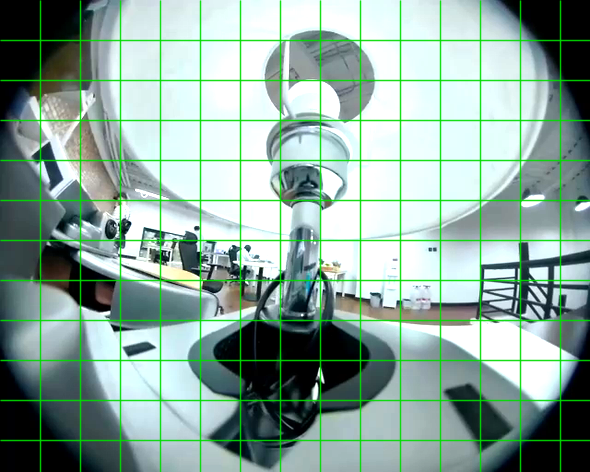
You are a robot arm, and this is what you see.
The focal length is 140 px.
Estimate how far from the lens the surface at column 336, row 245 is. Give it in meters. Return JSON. {"estimate_m": 3.73}
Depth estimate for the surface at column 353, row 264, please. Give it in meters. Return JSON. {"estimate_m": 3.40}
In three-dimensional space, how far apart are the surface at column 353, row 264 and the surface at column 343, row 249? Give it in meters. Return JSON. {"estimate_m": 0.47}
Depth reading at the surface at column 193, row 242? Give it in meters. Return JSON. {"estimate_m": 1.75}
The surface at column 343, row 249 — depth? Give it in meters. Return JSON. {"estimate_m": 3.61}
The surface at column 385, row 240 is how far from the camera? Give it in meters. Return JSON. {"estimate_m": 2.96}
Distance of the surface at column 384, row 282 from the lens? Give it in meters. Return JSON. {"estimate_m": 2.76}
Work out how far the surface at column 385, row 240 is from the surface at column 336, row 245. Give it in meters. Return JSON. {"estimate_m": 1.27}
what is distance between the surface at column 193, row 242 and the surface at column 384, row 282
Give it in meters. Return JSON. {"estimate_m": 3.80}
